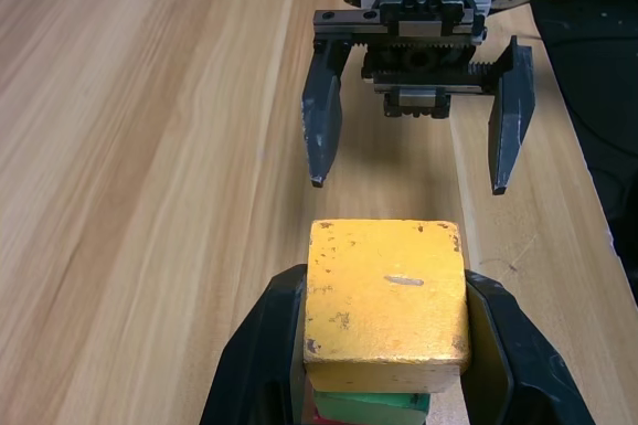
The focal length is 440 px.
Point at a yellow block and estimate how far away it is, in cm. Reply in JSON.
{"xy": [386, 326], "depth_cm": 10.0}
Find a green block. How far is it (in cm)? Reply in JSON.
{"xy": [401, 412], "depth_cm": 12.9}
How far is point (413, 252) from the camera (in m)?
0.108
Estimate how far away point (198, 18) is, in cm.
41.8
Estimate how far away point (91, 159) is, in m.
0.314
